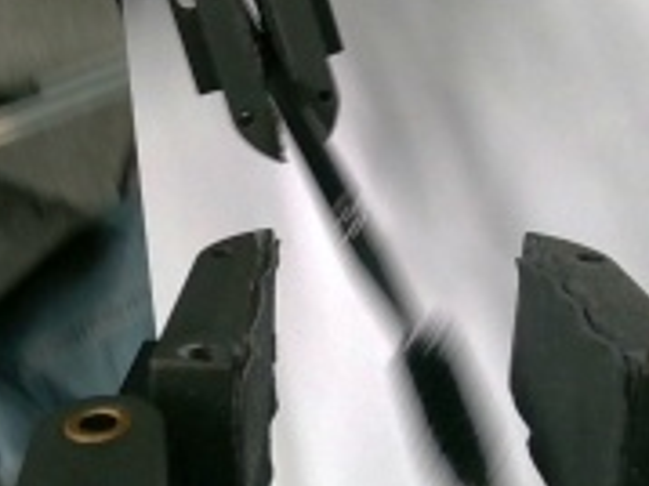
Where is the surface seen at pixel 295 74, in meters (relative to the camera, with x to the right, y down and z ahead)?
(-0.006, -0.035, 0.165)

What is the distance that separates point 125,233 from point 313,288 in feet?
0.588

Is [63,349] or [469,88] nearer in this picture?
[469,88]

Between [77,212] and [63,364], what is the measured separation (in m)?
0.075

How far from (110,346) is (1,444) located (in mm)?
61

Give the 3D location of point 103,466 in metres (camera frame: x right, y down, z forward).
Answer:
(-0.018, 0.019, 0.066)

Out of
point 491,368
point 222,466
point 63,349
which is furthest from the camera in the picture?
point 63,349

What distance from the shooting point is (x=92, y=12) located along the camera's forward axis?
47.19 inches

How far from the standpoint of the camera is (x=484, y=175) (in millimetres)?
225

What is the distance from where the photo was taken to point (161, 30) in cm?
29.8

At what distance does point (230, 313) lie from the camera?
8.3 cm

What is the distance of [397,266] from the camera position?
0.717 ft

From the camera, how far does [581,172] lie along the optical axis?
216 millimetres

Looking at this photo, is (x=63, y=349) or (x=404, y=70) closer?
(x=404, y=70)

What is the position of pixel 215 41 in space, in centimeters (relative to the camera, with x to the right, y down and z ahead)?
(-2.2, -4.2, 16.2)

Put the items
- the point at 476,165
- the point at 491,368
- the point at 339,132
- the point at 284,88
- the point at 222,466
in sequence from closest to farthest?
the point at 222,466 → the point at 284,88 → the point at 491,368 → the point at 476,165 → the point at 339,132

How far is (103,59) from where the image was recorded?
1.137 meters

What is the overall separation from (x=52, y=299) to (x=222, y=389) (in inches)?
12.53

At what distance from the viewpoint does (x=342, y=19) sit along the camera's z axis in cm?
27.5

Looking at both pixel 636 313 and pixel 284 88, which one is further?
pixel 284 88

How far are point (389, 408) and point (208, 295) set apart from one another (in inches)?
4.73

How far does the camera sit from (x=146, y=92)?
0.283 meters

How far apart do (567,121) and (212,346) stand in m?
0.175
